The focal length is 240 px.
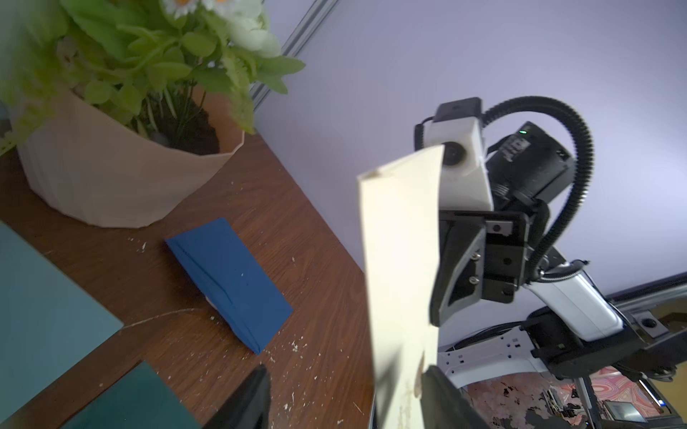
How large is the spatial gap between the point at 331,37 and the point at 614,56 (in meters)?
0.589

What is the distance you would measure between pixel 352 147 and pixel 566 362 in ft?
1.958

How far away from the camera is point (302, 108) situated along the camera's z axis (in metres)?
0.665

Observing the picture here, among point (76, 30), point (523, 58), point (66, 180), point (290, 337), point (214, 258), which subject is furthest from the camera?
point (523, 58)

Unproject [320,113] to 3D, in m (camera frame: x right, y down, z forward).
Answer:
(-0.065, -0.302, 0.659)

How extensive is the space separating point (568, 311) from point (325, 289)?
17.24 inches

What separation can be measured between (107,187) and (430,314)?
1.042 feet

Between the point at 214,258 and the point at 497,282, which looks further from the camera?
the point at 214,258

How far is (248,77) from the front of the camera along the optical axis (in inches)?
7.45

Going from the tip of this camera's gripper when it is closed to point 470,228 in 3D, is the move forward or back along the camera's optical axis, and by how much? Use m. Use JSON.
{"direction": "forward", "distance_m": 0.086}

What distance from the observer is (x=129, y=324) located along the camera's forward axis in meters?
0.284

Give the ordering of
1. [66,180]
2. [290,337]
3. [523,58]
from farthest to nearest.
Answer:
[523,58], [290,337], [66,180]

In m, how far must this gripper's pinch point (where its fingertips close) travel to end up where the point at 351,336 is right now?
0.519

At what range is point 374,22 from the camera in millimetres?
558

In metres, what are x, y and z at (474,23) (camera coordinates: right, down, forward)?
(0.282, -0.419, 0.517)

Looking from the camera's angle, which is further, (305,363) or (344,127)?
(344,127)

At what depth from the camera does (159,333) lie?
0.990ft

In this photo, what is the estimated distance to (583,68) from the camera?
495 millimetres

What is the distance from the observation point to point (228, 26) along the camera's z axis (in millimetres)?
161

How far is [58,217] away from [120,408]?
212 millimetres

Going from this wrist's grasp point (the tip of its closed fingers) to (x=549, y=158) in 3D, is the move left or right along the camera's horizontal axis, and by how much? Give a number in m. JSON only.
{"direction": "right", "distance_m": 0.192}

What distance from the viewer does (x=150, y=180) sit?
242mm

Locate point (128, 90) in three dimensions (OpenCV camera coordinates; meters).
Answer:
(-0.152, -0.094, 0.170)

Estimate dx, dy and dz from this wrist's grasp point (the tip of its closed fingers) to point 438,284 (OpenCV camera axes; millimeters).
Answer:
(61, -18, 61)

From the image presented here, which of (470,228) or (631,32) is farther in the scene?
(631,32)

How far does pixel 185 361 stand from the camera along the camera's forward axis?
1.015 feet

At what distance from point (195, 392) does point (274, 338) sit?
138 millimetres
